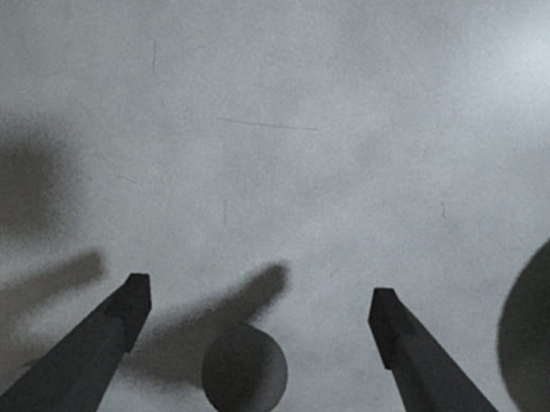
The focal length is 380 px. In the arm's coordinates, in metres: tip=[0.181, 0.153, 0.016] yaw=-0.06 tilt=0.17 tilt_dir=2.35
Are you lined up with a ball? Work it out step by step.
Ball: at (244, 374)
Going straight down, the gripper lands at: (279, 240)
Offset right in the image ≈ -0.008 m
Offset up in the image ≈ -0.050 m
Image right, in the arm's axes = (cos(yaw), sin(yaw)) = (cos(-0.06), sin(-0.06)) = (0.998, -0.060)
Image up, in the arm's axes = (-sin(yaw), cos(yaw)) = (0.060, 0.998)
Move = offset right × image right + offset up × image up = -0.008 × (0.998, -0.060) + (-0.050) × (0.060, 0.998) = (-0.011, -0.049) m
Target = tip + move = (0.181, 0.153) + (-0.011, -0.049) = (0.170, 0.104) m
Distance to move = √((-0.011)² + (-0.049)²) = 0.050 m
Lined up (within 0.02 m)? 0.050 ≥ 0.02, so no
